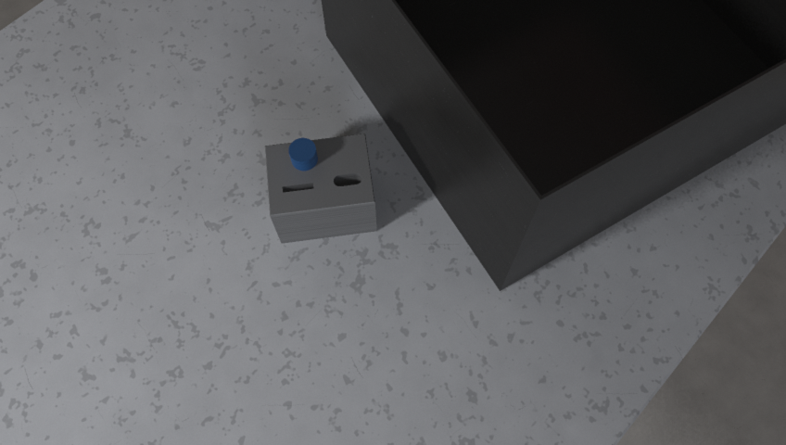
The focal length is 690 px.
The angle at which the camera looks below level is 67 deg.
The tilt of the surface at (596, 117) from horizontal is 0 deg.
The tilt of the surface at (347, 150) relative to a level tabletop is 0 deg.
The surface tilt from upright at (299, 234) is 0 deg.
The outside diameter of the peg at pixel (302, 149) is 2 cm.
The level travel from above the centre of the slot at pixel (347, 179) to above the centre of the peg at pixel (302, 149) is 3 cm.
